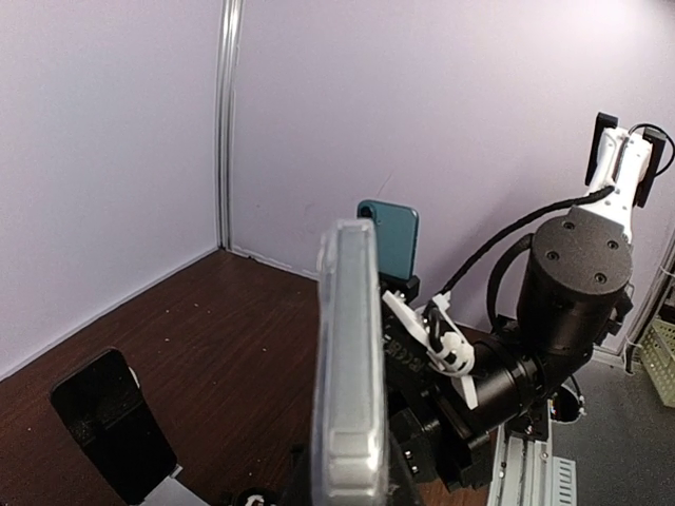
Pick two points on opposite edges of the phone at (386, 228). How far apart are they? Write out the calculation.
True size ≈ 7.8 cm
Endpoints: (382, 273), (389, 204)
Size in pixels = √((389 − 382)² + (273 − 204)²) = 69 px
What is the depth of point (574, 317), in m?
0.151
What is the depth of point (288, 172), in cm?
78.5
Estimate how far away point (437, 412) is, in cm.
18.2
